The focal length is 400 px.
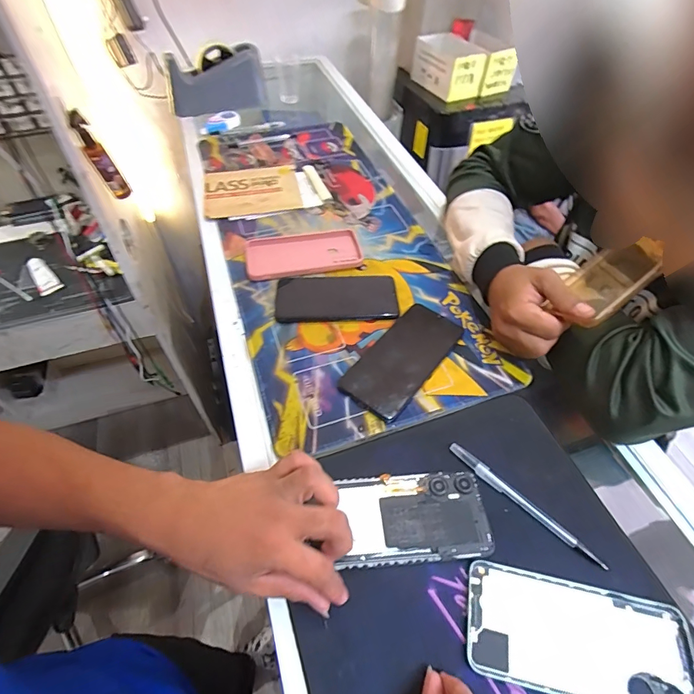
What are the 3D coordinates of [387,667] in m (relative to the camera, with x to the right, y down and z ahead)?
(0.031, 0.241, 0.299)

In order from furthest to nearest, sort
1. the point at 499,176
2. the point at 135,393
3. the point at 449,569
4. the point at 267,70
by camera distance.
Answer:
1. the point at 135,393
2. the point at 267,70
3. the point at 499,176
4. the point at 449,569

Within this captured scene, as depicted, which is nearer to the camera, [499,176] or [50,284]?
[499,176]

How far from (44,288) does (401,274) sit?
31.68 inches

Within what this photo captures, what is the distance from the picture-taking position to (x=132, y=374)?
5.059 ft

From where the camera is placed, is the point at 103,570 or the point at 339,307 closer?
the point at 339,307

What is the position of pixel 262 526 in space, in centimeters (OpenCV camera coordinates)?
(-6.1, 12.9, 28.7)

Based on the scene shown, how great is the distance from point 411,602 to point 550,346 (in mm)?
284

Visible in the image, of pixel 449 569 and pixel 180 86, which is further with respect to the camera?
pixel 180 86

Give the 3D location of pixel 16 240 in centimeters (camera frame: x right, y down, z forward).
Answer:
(-80.8, -25.9, 97.4)

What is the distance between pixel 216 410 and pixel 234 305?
83.3cm

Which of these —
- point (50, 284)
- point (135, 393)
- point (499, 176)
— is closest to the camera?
point (499, 176)

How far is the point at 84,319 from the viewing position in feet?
2.87

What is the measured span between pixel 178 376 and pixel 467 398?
90.2 centimetres

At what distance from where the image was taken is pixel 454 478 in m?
0.38

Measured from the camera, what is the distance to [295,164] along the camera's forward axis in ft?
2.44

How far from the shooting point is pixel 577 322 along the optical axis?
390 millimetres

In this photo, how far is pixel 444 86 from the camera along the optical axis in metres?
1.02

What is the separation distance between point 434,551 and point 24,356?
0.97 meters

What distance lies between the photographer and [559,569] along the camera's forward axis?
337mm

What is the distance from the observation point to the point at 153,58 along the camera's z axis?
89.4 centimetres

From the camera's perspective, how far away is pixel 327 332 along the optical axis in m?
0.49

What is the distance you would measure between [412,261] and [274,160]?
36.3cm
